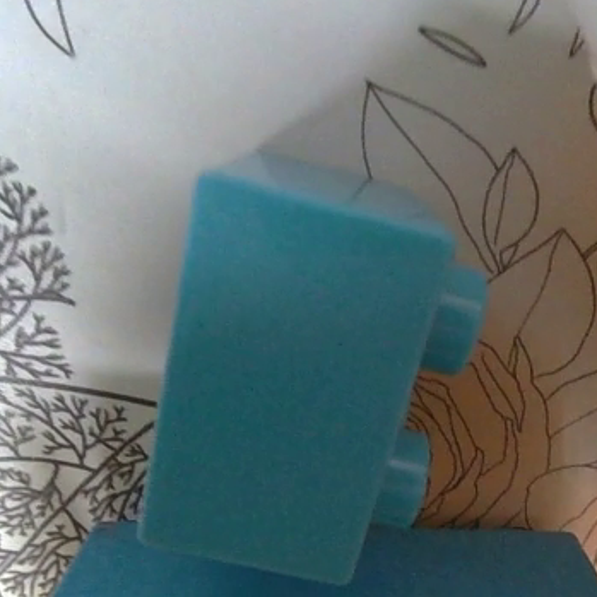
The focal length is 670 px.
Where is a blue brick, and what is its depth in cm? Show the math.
Position in the image: (322, 284)
Endpoints: (171, 343), (411, 391)
Size in the image = sqrt((411 - 171)**2 + (391 - 343)**2) = 245 px
Real size ~ 1.9 cm
Depth = focal length * real size / size in the image = 670 * 1.9 / 245 = 5.2 cm
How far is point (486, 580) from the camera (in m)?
0.080
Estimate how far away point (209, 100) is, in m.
0.072
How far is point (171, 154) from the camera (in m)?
0.075
